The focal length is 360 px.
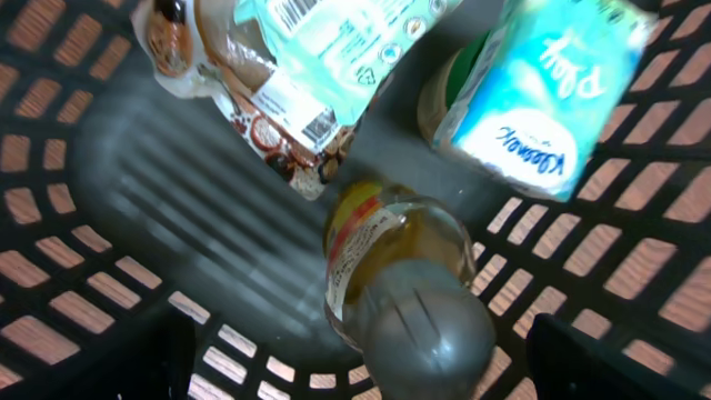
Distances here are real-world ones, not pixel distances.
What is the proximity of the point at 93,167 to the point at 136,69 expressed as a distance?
6.5cm

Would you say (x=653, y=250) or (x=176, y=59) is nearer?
(x=653, y=250)

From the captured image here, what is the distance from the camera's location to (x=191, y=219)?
0.23 metres

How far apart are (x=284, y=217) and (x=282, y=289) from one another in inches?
1.94

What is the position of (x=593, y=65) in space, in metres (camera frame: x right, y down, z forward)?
(0.084, -0.048, 0.127)

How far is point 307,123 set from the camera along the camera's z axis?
20.0cm

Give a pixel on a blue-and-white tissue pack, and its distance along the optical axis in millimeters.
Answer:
[546, 90], 127 millimeters

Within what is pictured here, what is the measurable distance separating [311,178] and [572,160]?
0.469ft

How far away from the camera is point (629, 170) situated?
168 millimetres

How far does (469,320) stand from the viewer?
3.09 inches

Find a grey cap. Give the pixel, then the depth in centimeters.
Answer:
[428,332], 7.6 centimeters

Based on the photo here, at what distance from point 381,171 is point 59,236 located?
0.18 metres

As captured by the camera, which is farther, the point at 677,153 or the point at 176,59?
the point at 176,59

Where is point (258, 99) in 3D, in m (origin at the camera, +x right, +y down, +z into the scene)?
(-0.052, -0.053, 0.189)

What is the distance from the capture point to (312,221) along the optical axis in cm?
24.0

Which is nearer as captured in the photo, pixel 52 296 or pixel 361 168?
pixel 52 296

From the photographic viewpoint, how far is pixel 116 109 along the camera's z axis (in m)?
0.21

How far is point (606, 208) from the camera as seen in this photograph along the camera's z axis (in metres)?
0.17

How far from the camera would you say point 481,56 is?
0.14 m

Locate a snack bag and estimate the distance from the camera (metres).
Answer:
(282, 95), 0.188 metres
